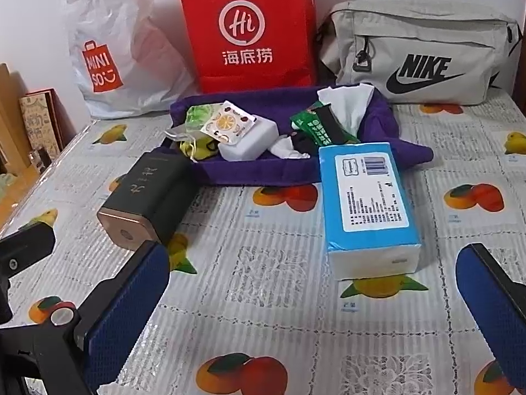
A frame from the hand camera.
From the camera's own point of view, is the blue tissue pack toward its right or left? Right.
If a printed copy of the photo were rotated by 180 degrees once, where would the grey pouch bag @ 416,50 be, right or left? Left.
